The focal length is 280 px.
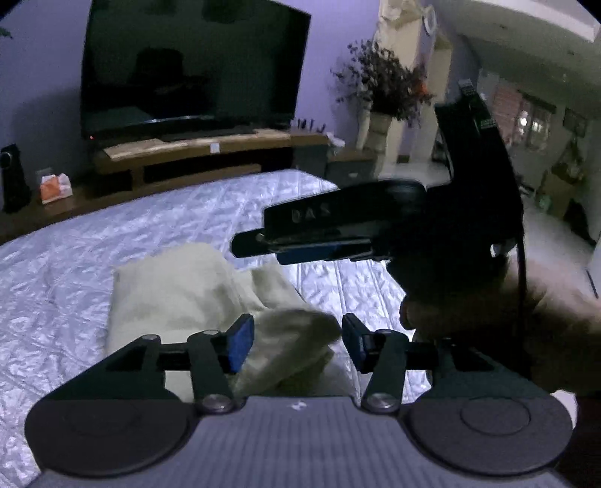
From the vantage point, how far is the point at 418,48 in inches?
82.92

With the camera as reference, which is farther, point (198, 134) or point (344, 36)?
point (344, 36)

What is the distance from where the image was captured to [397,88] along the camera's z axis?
4.485 ft

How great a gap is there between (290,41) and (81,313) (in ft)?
4.318

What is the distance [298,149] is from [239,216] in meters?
0.836

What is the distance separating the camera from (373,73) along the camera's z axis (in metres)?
1.415

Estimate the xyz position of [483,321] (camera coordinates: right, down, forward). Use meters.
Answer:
(0.096, 0.033, 0.121)

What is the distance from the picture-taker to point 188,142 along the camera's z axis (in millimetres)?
925

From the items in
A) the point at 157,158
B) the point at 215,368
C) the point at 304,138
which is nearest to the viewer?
the point at 215,368

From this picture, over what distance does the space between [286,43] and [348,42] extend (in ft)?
2.370

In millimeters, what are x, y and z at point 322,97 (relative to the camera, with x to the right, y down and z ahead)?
(146, -1010, 1558)

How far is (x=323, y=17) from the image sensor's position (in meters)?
1.214

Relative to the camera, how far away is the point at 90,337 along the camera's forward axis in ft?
0.755

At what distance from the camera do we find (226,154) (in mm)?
1066

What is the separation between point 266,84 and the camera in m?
1.086

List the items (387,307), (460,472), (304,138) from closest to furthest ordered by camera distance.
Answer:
(460,472) < (387,307) < (304,138)

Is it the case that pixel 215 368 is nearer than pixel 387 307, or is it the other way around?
pixel 215 368

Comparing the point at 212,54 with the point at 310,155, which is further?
the point at 310,155

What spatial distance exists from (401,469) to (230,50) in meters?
1.243

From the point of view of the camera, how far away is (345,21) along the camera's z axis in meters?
1.316

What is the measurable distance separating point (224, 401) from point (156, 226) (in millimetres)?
435

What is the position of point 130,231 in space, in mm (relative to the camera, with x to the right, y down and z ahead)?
(-280, -44, 403)

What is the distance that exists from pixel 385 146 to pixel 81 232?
181.0 cm
